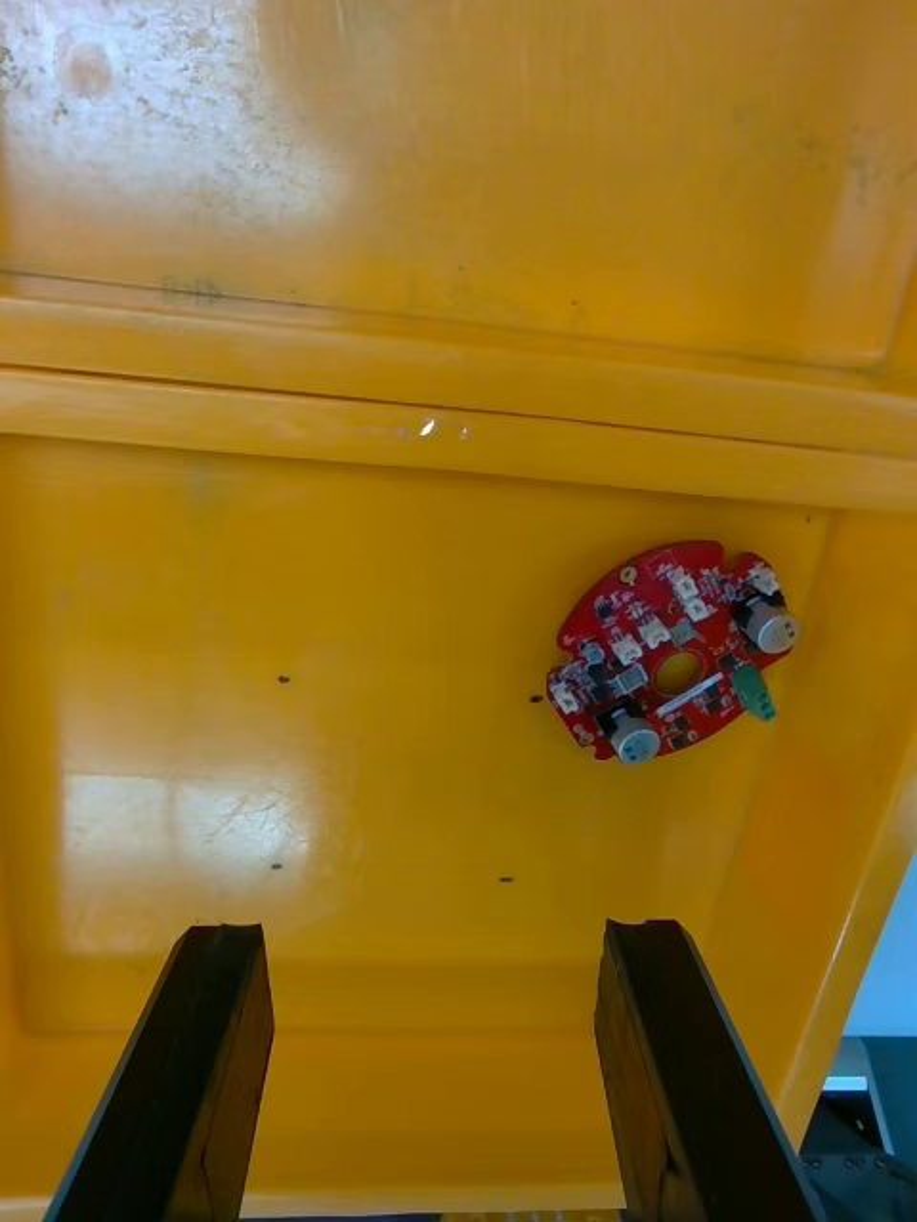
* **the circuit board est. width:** 8.7 cm
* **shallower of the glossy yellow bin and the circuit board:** the glossy yellow bin
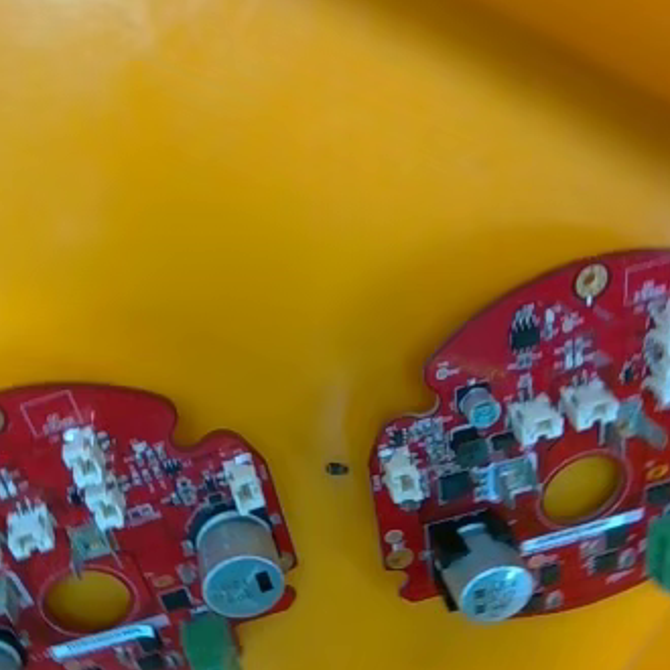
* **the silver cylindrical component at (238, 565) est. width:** 1.6 cm
